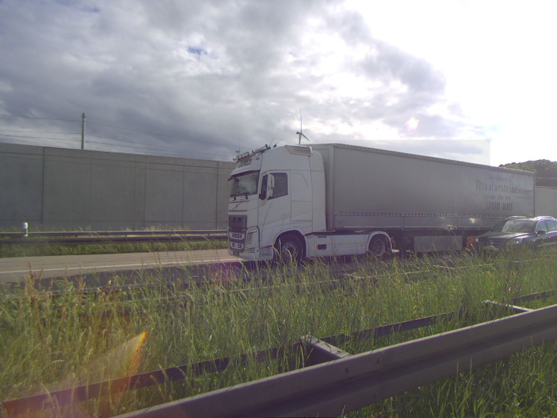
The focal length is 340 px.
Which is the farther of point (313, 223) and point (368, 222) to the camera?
point (368, 222)

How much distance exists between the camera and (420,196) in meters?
13.5

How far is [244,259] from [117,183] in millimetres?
13787

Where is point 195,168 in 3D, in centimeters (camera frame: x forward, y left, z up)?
(2438, 571, 271)

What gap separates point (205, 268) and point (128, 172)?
14972 millimetres

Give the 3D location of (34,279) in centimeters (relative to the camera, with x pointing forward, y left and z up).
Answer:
(844, 568, -157)

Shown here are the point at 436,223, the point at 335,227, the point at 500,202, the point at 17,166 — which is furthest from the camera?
the point at 17,166

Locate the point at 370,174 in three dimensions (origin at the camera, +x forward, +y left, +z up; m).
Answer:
(12.43, -3.39, 1.21)

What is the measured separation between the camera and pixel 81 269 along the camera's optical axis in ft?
32.7

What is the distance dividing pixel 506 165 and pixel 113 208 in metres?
22.6

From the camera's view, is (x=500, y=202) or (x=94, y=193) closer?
(x=500, y=202)

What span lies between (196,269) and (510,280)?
24.7 feet

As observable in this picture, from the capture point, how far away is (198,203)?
964 inches

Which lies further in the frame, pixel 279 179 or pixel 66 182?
pixel 66 182

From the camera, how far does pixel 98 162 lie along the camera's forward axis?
21.7m

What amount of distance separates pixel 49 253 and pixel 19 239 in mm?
1676

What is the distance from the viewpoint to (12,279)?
8.36 metres

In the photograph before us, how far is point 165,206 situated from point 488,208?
63.0 feet

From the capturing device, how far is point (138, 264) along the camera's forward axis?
11.1 meters

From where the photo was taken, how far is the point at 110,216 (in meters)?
22.0

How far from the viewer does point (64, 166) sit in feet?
68.8

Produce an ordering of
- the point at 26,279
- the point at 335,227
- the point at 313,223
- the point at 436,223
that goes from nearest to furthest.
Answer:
the point at 26,279
the point at 313,223
the point at 335,227
the point at 436,223

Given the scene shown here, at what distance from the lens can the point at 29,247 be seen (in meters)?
15.1
